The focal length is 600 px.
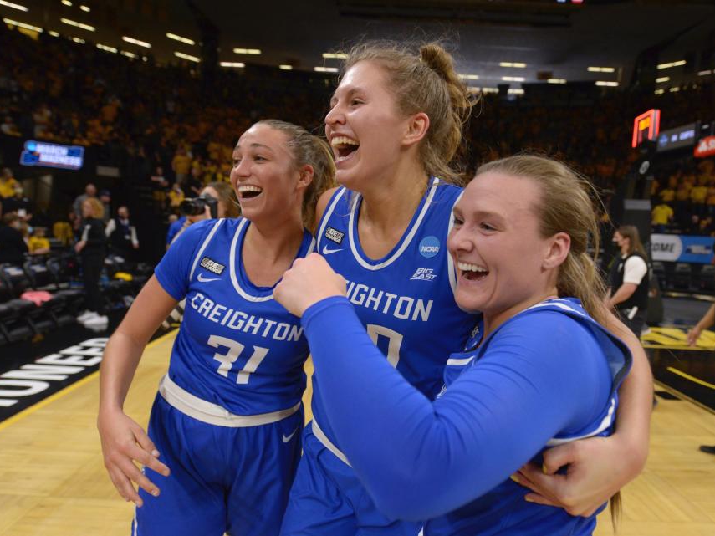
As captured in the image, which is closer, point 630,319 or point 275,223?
point 275,223

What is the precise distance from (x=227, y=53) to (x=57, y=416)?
2026cm

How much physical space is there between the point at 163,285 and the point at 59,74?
17468 millimetres

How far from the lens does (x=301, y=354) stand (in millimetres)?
1755

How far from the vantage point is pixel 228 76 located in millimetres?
21679

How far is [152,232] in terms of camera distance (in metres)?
13.4

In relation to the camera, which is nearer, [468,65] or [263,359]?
[263,359]

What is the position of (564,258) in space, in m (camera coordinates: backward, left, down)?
(-1.05, -0.36, -0.02)

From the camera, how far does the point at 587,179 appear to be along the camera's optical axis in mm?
1274

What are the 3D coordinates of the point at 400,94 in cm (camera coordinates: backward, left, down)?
(-151, -11, -43)

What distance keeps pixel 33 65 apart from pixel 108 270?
9.87 m

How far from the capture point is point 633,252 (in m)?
5.53

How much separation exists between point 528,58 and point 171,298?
21.4 m

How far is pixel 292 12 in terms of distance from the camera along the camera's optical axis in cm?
1744

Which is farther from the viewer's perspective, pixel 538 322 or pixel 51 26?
pixel 51 26

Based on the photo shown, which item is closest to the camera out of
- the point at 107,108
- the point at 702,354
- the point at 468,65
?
the point at 702,354

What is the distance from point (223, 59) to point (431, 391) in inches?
931

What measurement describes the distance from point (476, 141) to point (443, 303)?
19363 millimetres

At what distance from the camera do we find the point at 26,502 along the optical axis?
130 inches

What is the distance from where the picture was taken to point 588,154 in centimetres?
2071

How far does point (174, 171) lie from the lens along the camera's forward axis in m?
15.4

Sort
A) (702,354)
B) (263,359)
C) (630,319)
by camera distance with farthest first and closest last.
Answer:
(702,354)
(630,319)
(263,359)

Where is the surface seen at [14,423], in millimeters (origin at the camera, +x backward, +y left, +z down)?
(-4431, 2493, 1131)
